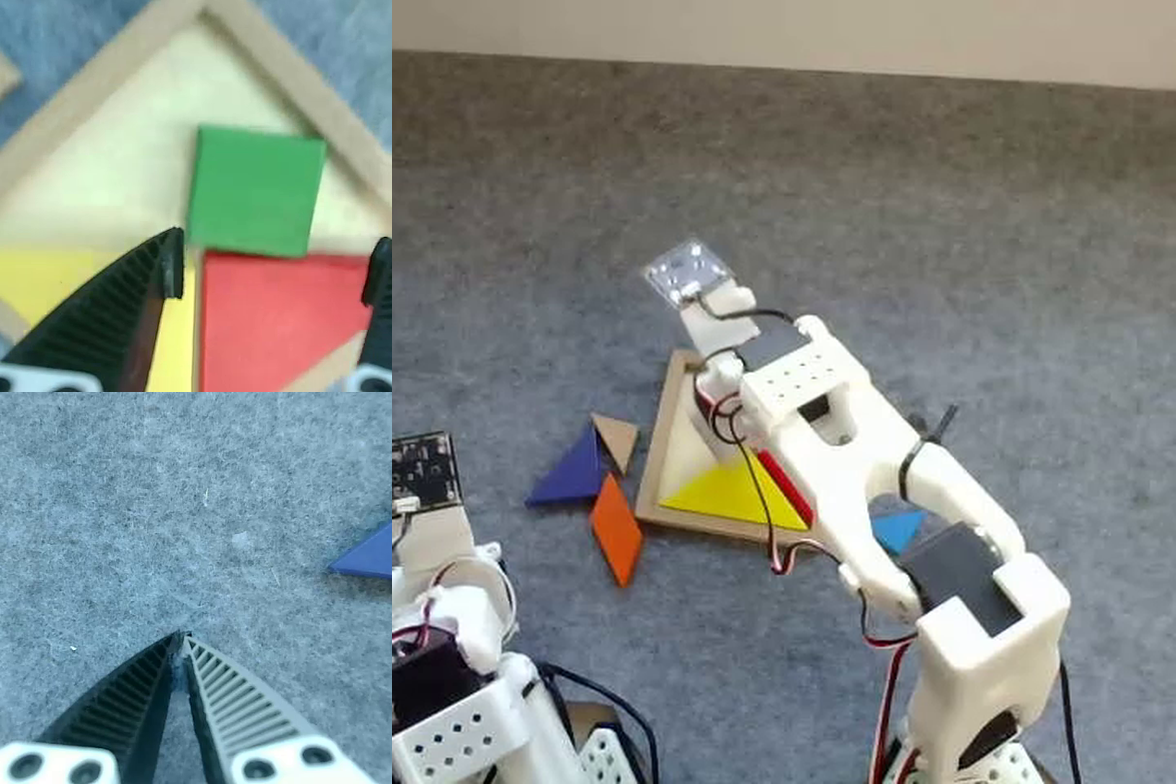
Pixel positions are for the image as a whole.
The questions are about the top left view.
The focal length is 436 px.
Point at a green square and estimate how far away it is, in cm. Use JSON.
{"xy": [255, 189], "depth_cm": 12.2}
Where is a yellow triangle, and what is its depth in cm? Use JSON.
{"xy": [37, 282], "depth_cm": 12.7}
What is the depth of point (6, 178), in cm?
12.2
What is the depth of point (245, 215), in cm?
12.3
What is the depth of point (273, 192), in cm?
12.2
